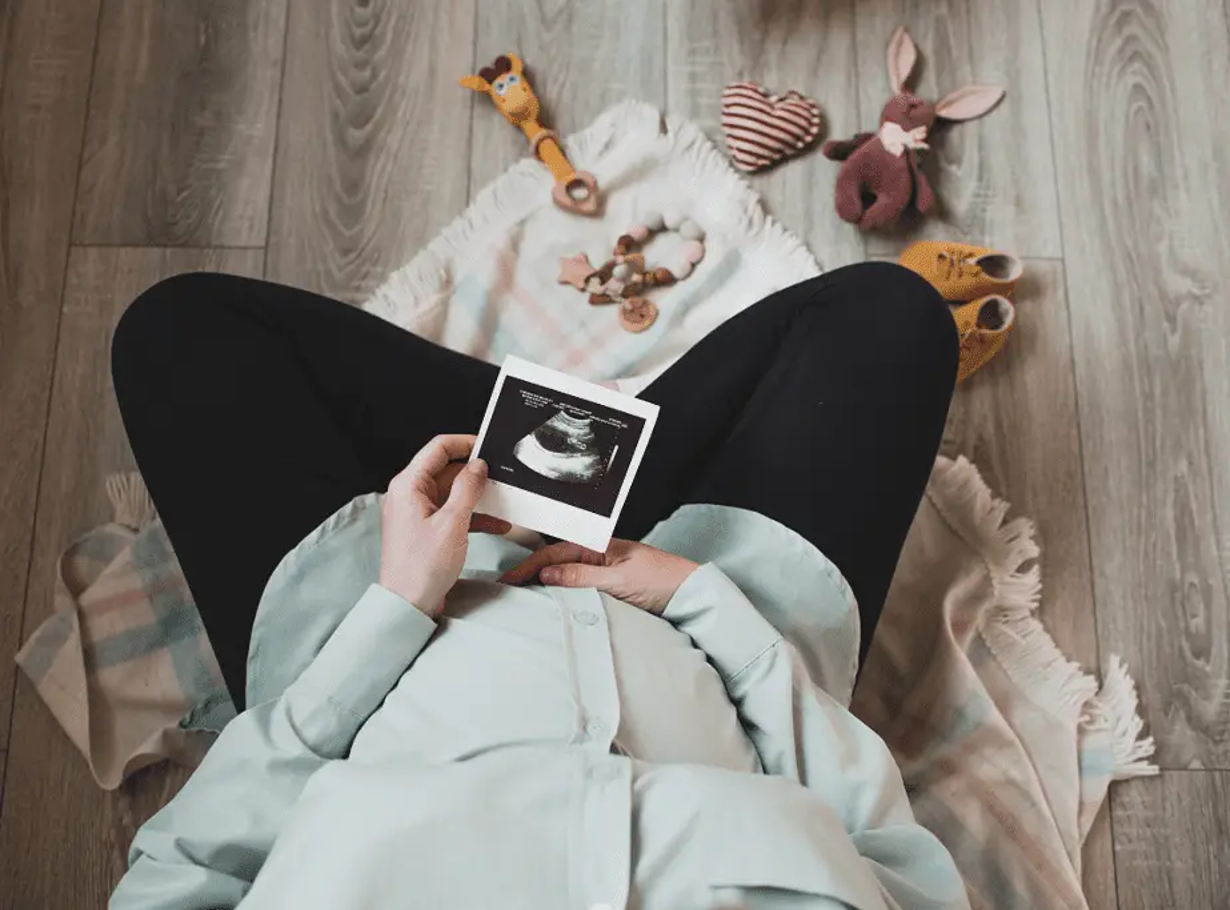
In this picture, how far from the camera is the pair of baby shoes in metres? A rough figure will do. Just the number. 1.4
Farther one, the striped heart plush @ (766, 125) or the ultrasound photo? striped heart plush
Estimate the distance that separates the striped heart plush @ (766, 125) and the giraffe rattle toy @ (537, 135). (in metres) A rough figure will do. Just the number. 0.2
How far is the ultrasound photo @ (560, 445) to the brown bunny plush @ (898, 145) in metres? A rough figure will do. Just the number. 0.5
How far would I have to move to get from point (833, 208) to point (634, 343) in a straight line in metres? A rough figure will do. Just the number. 0.2
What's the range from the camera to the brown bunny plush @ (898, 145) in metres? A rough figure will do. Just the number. 1.4
